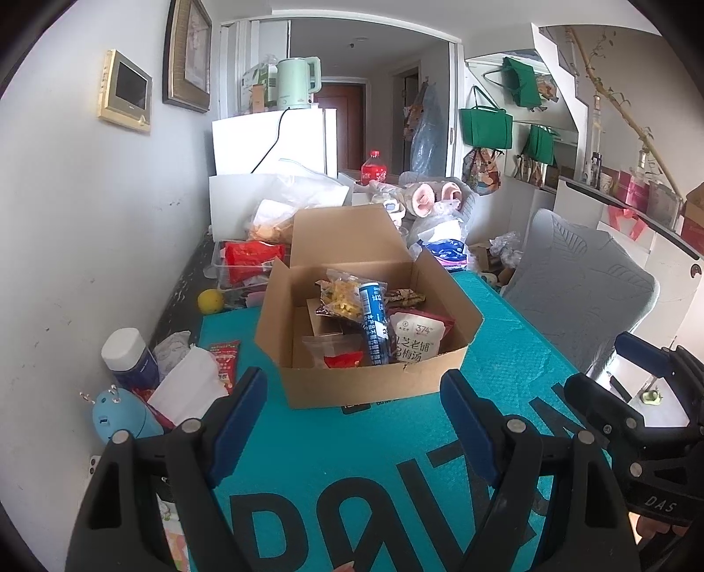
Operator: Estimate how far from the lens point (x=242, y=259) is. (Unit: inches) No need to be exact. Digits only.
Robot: 21
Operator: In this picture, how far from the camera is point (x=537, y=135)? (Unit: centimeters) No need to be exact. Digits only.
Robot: 162
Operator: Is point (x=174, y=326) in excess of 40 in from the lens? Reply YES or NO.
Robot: NO
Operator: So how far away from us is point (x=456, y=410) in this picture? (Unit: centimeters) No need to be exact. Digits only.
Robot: 9
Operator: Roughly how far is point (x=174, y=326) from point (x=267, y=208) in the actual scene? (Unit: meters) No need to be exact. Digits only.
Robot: 0.35
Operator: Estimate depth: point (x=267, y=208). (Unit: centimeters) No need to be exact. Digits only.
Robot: 60
